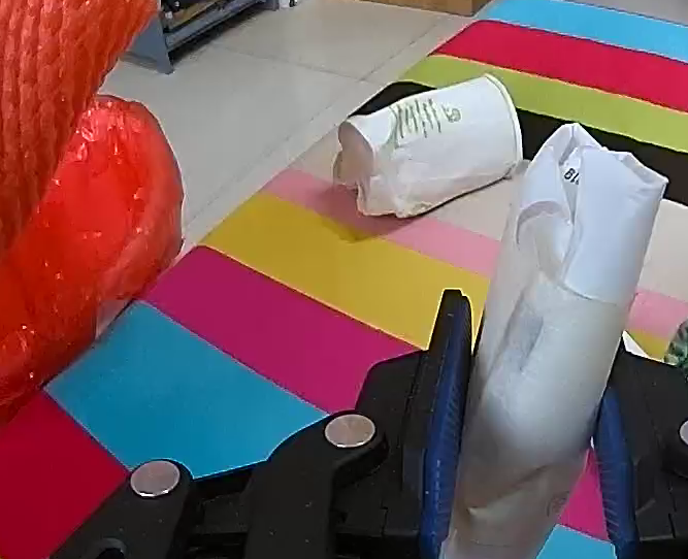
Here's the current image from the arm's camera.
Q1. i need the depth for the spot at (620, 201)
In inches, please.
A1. 3.1 inches

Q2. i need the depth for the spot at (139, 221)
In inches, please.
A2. 12.6 inches

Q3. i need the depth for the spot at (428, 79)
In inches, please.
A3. 15.5 inches

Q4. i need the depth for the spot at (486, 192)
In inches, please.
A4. 12.0 inches

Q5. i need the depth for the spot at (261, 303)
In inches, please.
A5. 10.9 inches

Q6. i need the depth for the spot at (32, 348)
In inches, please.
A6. 10.4 inches

